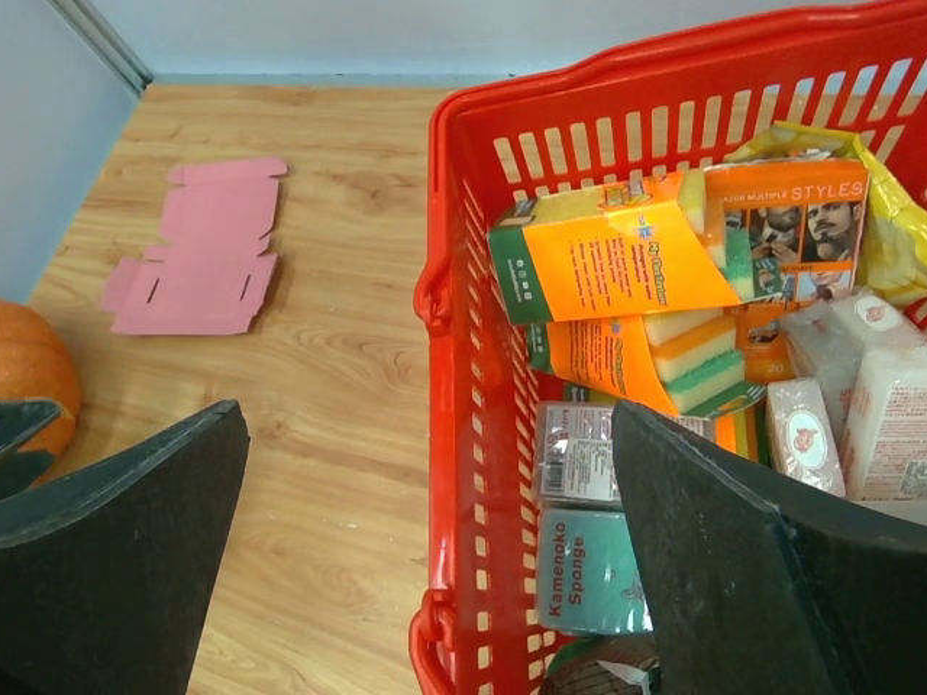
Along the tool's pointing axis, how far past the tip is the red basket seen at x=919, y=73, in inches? 10.3
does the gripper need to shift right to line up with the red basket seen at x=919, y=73 yes
